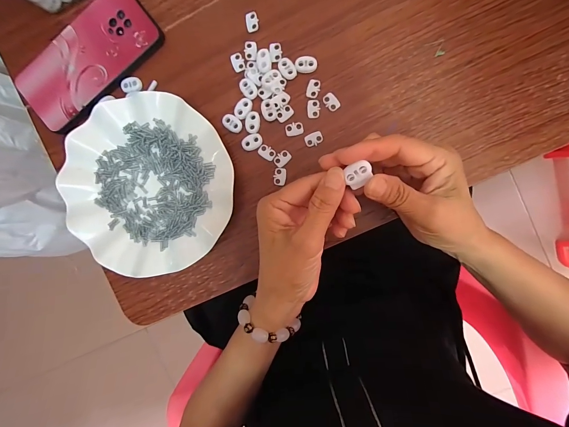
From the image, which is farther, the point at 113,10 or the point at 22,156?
the point at 22,156

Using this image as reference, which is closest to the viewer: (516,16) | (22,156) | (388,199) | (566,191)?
(388,199)

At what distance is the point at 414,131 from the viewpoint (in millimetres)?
289

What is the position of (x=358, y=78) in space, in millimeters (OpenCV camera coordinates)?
(77, -141, 287)

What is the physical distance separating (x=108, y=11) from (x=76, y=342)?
1433mm

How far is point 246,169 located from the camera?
0.303 meters

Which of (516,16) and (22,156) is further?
(22,156)

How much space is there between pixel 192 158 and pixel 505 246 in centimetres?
30.9

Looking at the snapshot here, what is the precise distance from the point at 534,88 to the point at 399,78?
0.433ft

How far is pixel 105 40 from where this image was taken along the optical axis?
29.3 cm

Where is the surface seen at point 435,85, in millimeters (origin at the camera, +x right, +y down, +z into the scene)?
(154, -131, 280)

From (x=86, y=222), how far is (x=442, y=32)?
42.2 centimetres

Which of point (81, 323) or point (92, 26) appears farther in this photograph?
point (81, 323)

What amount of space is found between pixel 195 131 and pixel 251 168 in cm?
6.9

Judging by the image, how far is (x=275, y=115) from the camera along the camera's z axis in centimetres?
29.3

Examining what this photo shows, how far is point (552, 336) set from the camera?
0.849 feet

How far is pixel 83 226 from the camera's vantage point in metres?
0.301

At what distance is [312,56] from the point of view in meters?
0.285

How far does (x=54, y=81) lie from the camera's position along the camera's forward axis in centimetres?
29.9

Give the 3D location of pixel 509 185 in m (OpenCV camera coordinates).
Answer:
(0.624, -0.076, 0.763)

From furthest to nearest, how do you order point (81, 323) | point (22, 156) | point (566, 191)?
point (81, 323) → point (566, 191) → point (22, 156)

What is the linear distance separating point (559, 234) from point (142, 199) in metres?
1.012

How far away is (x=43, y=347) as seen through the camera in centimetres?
112.0
